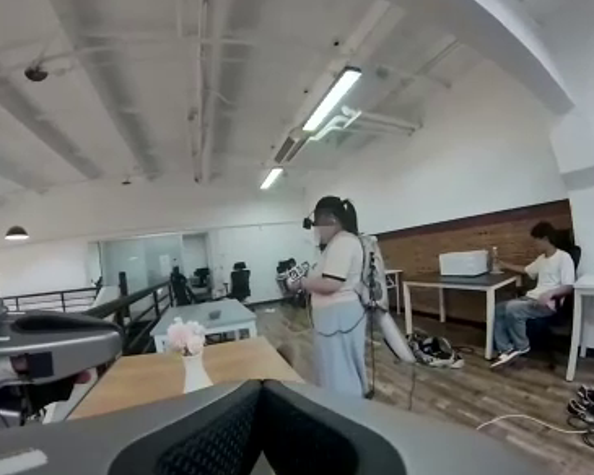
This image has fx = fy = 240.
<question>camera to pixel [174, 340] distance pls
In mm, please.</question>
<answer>Its depth is about 514 millimeters.</answer>
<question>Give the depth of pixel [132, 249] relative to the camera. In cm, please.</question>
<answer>The camera is 505.4 centimeters from pixel [132, 249].</answer>
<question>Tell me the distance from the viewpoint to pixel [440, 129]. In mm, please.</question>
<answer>Approximately 2967 millimeters.</answer>
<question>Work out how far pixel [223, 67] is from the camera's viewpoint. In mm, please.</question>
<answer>Somewhere near 2548 millimeters.</answer>
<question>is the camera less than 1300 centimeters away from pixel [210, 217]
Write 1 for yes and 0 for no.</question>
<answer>1</answer>
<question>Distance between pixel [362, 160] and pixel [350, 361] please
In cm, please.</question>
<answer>387.0 centimeters or so.</answer>
